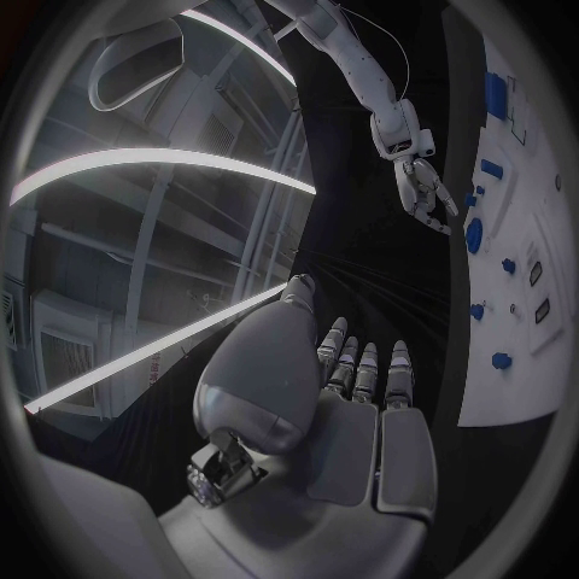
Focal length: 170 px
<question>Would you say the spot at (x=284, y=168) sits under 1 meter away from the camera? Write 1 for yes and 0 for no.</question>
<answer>0</answer>
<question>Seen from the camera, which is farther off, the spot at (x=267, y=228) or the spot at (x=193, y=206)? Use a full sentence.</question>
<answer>Comparing the spot at (x=193, y=206) and the spot at (x=267, y=228), the more distant object is the spot at (x=267, y=228).</answer>
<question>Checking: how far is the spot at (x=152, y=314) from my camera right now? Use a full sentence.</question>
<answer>Looking through the camera, the spot at (x=152, y=314) is about 1.81 meters away.</answer>
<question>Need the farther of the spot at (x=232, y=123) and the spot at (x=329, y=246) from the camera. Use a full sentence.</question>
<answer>Ranking the spot at (x=232, y=123) and the spot at (x=329, y=246) by depth, the farther comes out as the spot at (x=232, y=123).</answer>
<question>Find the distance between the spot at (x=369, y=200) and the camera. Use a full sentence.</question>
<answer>The camera depth at the spot at (x=369, y=200) is 1.19 meters.</answer>
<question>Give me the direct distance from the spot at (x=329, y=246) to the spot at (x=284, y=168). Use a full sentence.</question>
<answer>Between the spot at (x=329, y=246) and the spot at (x=284, y=168), the distance is 1.84 meters.</answer>
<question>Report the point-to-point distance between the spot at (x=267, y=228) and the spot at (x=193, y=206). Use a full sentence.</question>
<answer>The actual distance between the spot at (x=267, y=228) and the spot at (x=193, y=206) is close to 1.15 meters.</answer>
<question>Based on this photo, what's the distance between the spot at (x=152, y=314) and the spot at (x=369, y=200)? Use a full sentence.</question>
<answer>The estimated distance from the spot at (x=369, y=200) to the spot at (x=152, y=314) is 2.85 meters.</answer>
